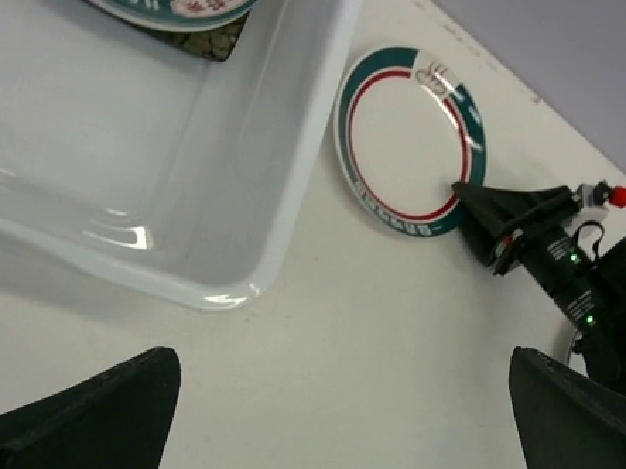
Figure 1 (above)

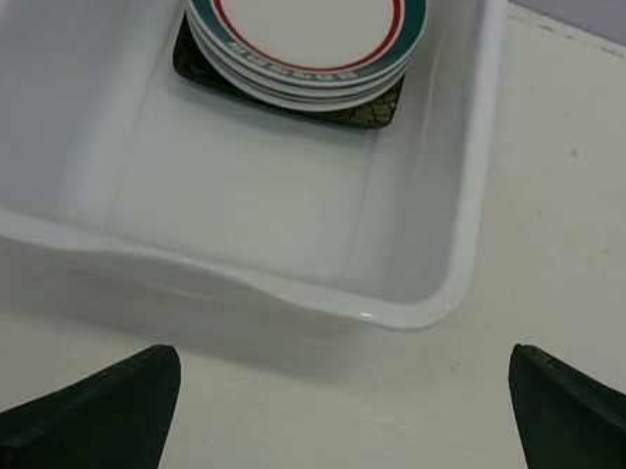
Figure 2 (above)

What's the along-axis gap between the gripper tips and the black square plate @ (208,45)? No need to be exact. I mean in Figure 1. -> 34cm
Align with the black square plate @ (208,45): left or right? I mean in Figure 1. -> Left
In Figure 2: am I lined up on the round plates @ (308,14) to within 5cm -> No
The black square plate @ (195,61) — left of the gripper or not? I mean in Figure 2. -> Yes
